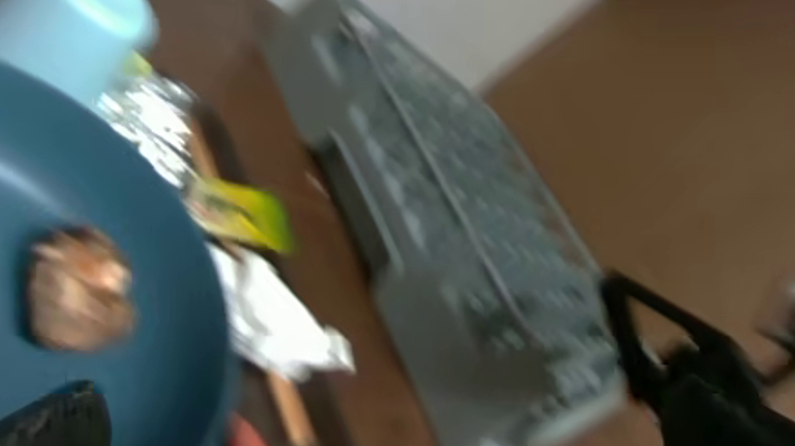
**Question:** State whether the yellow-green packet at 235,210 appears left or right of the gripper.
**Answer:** Left for the yellow-green packet at 235,210.

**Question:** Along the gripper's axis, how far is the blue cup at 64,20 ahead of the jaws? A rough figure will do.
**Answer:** 19cm forward.

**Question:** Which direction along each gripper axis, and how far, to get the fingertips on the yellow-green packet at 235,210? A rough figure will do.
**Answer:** The gripper should go 10cm left, 10cm down and 26cm forward.

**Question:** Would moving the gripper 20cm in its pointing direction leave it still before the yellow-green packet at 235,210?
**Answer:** yes

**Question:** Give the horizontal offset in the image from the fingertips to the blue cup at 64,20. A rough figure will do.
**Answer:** Just about 14cm left.

